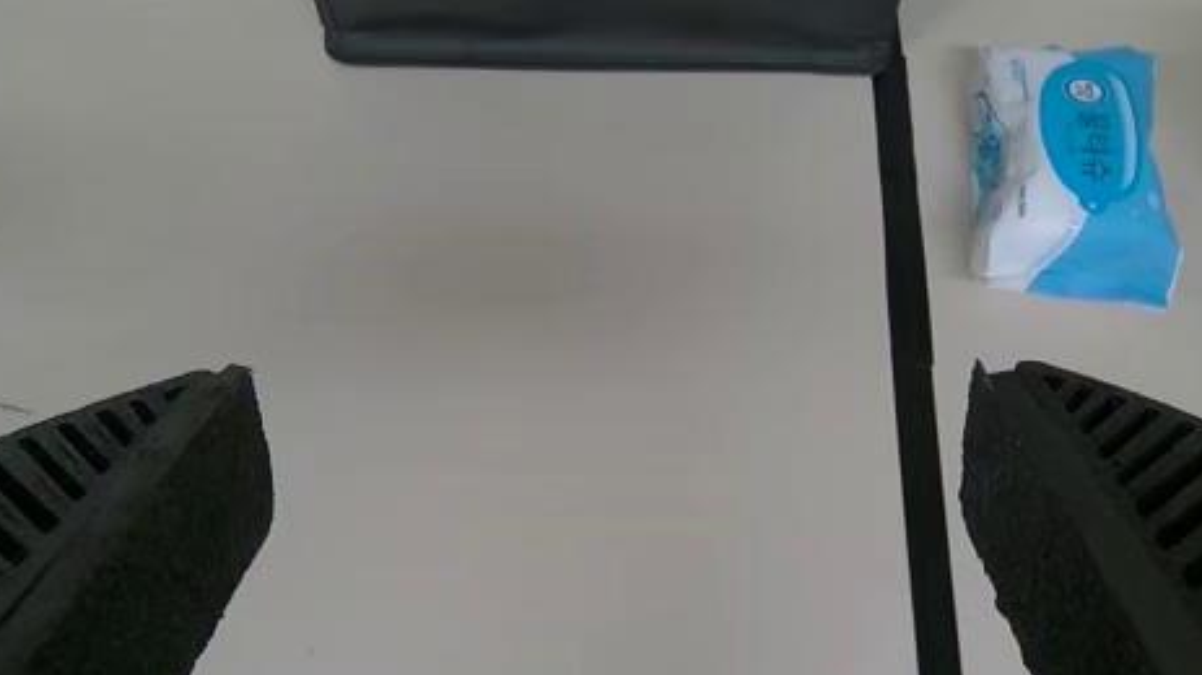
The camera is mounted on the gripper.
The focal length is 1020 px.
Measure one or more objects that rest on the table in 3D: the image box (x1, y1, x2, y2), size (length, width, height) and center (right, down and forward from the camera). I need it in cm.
blue wet wipes pack: [971, 47, 1181, 306], [11.7, 8.8, 5.7], [21.7, -7.4, 46.3] cm

